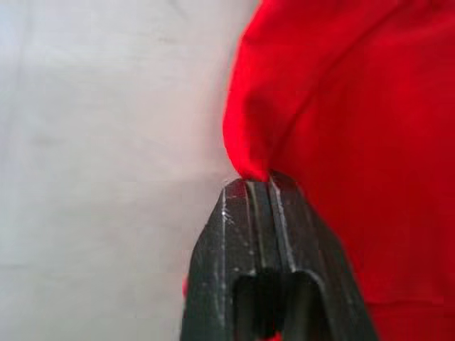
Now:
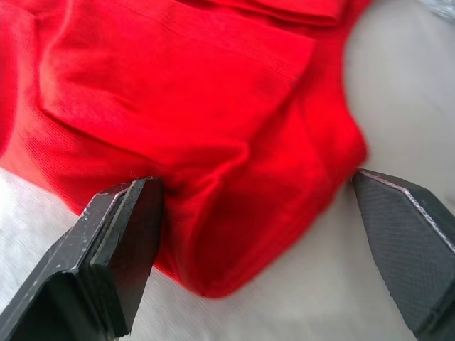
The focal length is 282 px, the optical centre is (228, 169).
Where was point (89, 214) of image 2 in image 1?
moved
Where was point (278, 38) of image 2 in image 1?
out of view
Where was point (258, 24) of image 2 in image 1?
out of view
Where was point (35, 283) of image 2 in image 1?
on the gripper
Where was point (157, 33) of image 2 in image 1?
out of view
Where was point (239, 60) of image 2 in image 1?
out of view
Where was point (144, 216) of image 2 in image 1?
on the gripper
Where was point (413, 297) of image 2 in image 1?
on the gripper
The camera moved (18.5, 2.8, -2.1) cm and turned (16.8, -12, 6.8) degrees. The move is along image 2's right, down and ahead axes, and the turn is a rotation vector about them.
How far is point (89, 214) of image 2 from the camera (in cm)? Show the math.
Same point in image 1: it moved, so can't triangulate
Estimated depth ~ 6.5 cm
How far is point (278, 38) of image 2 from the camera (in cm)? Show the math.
Same point in image 1: out of view, so can't triangulate
Estimated depth ~ 11.0 cm
